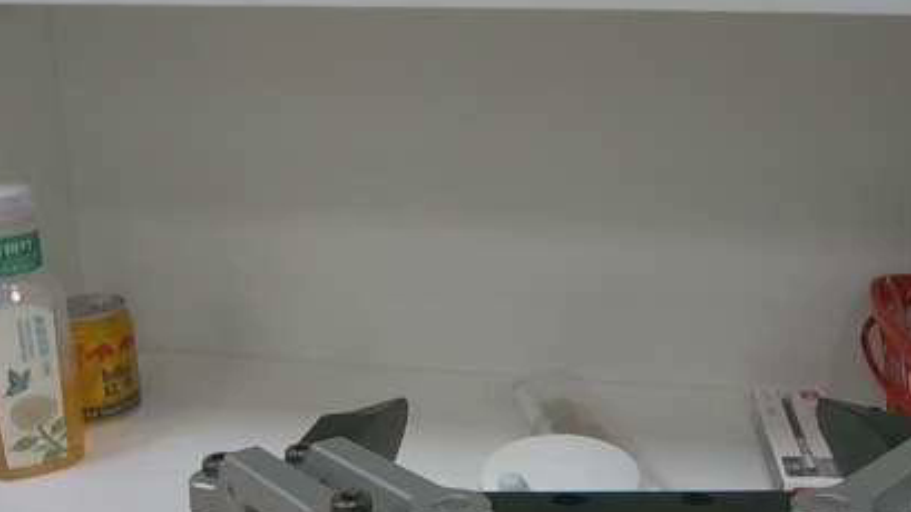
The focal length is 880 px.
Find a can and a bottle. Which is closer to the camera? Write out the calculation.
Can: at (108, 363), depth ≈ 68.3 cm
Bottle: at (14, 303), depth ≈ 58.9 cm
Depths: 58.9 < 68.3
Closer: bottle
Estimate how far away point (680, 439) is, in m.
0.680
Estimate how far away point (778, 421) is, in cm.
66.4
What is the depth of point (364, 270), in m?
0.783
